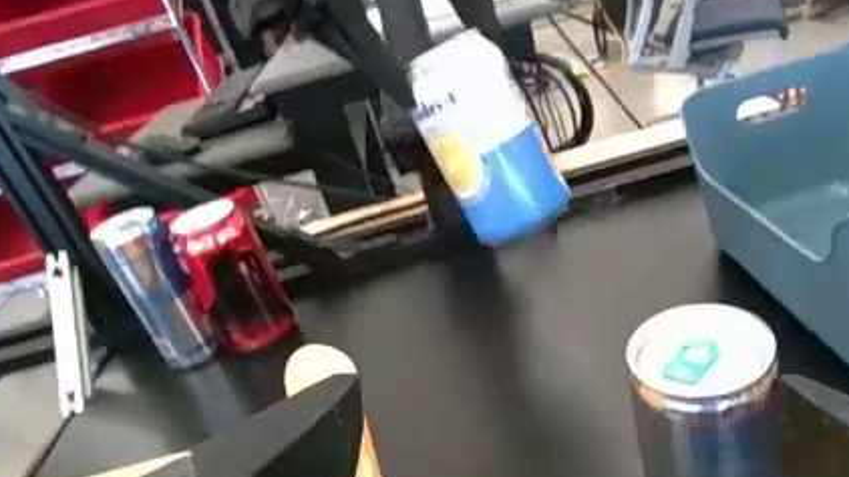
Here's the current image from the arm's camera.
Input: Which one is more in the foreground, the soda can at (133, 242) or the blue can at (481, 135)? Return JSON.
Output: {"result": "blue can"}
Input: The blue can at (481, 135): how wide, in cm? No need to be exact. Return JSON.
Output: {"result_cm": 6}
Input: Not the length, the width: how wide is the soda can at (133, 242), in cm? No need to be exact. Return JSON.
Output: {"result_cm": 5}
